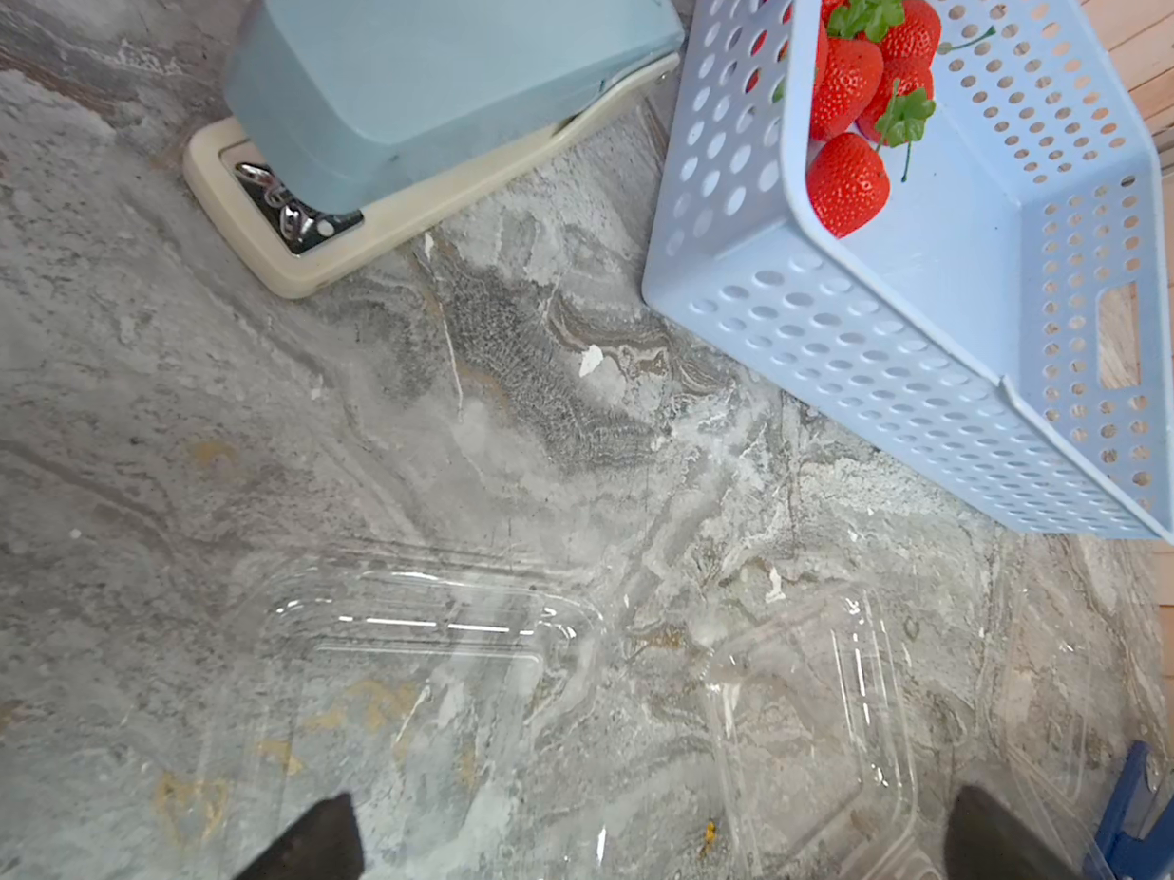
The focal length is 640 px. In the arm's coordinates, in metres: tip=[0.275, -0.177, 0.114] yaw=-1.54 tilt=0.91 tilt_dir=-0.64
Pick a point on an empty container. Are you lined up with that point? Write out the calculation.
Empty container: pixel (426, 623)
Going straight down, the gripper lands at: (419, 717)
Gap right in the image ≈ 0.000 m
Gap up in the image ≈ 0.023 m
Image right, in the arm's axes = (cos(yaw), sin(yaw)) = (cos(-1.54), sin(-1.54)) = (0.031, -1.000)
Image up, in the arm's axes = (-sin(yaw), cos(yaw)) = (1.000, 0.031)
Move = gap right × image right + gap up × image up = 0.000 × (0.031, -1.000) + 0.023 × (1.000, 0.031) = (0.023, 0.001) m
Goal = tip + move = (0.275, -0.177) + (0.023, 0.001) = (0.298, -0.176) m
Distance to move = √(0.023² + 0.001²) = 0.023 m
Lined up (within 0.02 m)? 0.023 ≥ 0.02, so no
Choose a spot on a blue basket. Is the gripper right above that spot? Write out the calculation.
Blue basket: pixel (888, 346)
Going straight down, the gripper lands at: (419, 717)
Gap right in the image ≈ 0.134 m
Gap up in the image ≈ 0.110 m
Image right, in the arm's axes = (cos(yaw), sin(yaw)) = (cos(-1.54), sin(-1.54)) = (0.031, -1.000)
Image up, in the arm's axes = (-sin(yaw), cos(yaw)) = (1.000, 0.031)
Move = gap right × image right + gap up × image up = 0.134 × (0.031, -1.000) + 0.110 × (1.000, 0.031) = (0.114, -0.131) m
Goal = tip + move = (0.275, -0.177) + (0.114, -0.131) = (0.389, -0.308) m
Distance to move = √(0.114² + (-0.131)²) = 0.174 m
Lined up (within 0.02 m)? 0.174 ≥ 0.02, so no
